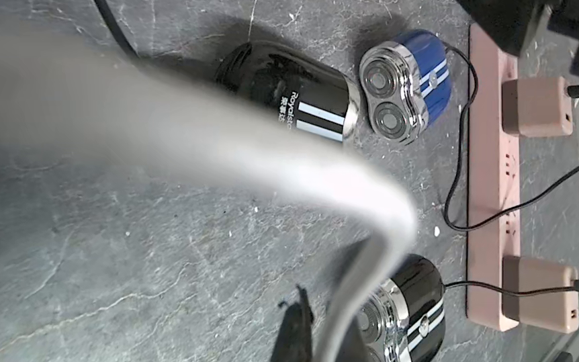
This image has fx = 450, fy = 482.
the spot at pixel (427, 215) z-depth - 32.0 cm
distance camera to the spot at pixel (500, 345) - 41.6 cm
depth reading for the spot at pixel (281, 288) - 22.1 cm
